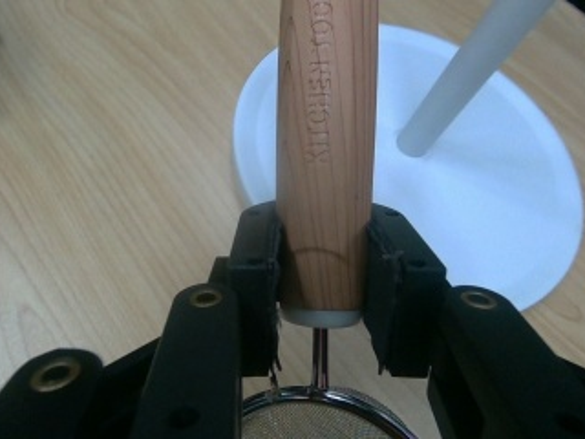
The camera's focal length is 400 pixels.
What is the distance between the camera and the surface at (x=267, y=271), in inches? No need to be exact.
3 in.
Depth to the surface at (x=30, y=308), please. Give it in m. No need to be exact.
0.17 m.
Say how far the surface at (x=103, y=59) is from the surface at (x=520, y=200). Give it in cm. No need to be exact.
26 cm.
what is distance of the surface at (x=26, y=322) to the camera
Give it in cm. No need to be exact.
16 cm.
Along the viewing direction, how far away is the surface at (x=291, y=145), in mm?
93 mm.
